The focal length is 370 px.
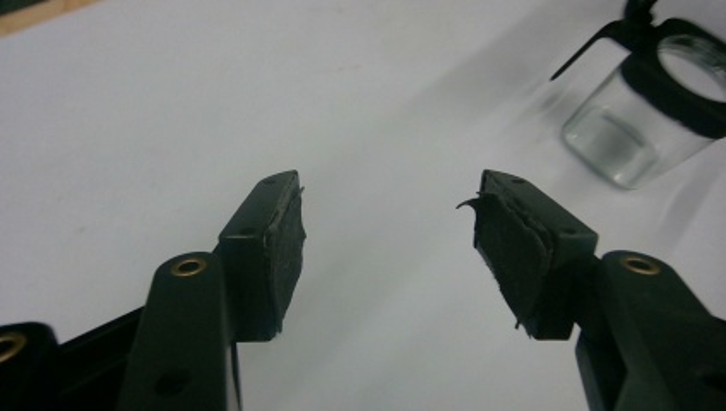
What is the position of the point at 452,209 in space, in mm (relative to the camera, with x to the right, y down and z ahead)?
(62, 3, 253)

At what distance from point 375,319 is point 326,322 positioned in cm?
2.8

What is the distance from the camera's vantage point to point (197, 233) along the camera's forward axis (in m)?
0.220

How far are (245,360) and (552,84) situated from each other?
12.75 inches

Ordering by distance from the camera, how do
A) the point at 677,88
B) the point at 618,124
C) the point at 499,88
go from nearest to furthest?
1. the point at 677,88
2. the point at 618,124
3. the point at 499,88

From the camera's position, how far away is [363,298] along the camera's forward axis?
21.6 centimetres

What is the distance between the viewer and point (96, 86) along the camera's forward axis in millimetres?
259

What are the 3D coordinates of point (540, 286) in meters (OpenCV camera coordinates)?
(0.037, 0.017, 0.077)

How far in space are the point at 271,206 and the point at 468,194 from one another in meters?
0.198

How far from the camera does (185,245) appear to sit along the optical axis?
215 mm

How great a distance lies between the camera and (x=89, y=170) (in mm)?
229

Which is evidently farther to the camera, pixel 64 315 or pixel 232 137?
pixel 232 137

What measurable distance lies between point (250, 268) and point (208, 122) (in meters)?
0.213

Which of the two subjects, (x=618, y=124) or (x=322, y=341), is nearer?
(x=322, y=341)

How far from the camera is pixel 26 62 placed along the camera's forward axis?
26.1cm

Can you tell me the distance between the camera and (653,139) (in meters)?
0.245

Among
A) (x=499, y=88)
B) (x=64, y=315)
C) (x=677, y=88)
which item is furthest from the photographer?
(x=499, y=88)

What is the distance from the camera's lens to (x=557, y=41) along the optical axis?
1.162 ft

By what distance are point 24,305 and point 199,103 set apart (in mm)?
156

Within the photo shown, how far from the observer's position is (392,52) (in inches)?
12.45

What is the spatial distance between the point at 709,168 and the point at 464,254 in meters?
0.240

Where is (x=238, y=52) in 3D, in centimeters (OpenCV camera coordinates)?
(-9.7, -12.1, 29.4)
